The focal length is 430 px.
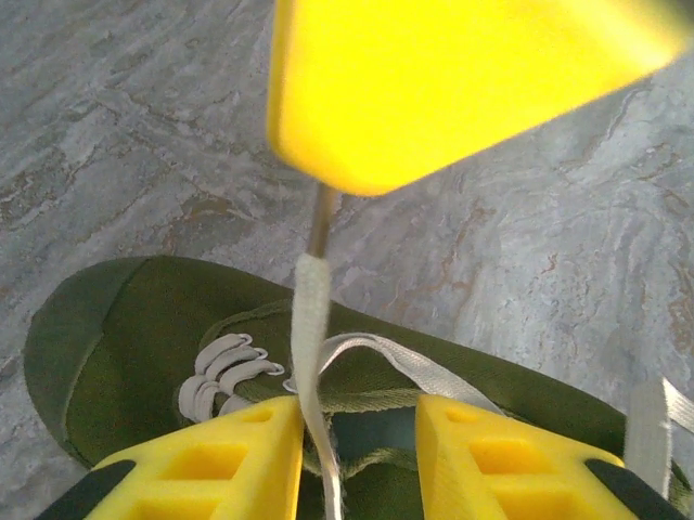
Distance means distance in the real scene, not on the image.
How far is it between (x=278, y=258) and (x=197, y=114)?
0.142 metres

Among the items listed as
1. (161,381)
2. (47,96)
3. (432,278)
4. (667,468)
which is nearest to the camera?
(667,468)

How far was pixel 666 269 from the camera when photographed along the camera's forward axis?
227 mm

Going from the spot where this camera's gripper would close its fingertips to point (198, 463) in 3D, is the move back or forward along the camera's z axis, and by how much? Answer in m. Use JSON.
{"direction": "back", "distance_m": 0.021}

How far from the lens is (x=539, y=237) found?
0.241 metres

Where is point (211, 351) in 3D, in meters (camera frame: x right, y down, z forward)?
(-0.051, 0.033, 0.155)

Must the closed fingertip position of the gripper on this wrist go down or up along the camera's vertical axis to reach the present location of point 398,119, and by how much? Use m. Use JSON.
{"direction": "up", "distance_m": 0.050}

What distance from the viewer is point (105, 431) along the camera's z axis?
0.546 feet

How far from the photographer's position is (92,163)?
0.289m

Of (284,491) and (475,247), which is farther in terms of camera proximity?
(475,247)

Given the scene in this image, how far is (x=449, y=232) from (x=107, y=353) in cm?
18.2

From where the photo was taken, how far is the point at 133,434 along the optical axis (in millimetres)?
166

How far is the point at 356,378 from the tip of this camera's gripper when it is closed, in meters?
0.052

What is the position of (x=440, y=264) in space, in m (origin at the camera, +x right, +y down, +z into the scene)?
(0.049, 0.002, 0.235)

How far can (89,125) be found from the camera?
1.012 feet

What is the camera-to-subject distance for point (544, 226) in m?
0.244

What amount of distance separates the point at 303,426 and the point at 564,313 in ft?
0.568

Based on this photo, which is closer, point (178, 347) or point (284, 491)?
point (284, 491)

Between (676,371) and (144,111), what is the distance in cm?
36.6

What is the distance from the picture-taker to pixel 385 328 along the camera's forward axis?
17.0cm

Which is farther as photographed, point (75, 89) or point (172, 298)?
point (75, 89)

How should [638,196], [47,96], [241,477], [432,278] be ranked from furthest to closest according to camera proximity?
[47,96] > [638,196] > [432,278] > [241,477]

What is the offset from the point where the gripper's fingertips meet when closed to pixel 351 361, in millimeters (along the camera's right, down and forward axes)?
(-1, 0, 56)

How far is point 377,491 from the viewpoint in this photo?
14.5cm

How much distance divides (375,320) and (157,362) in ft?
0.296

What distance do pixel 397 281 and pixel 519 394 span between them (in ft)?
0.312

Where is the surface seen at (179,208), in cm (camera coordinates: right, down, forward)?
(-10.8, -3.3, 26.5)
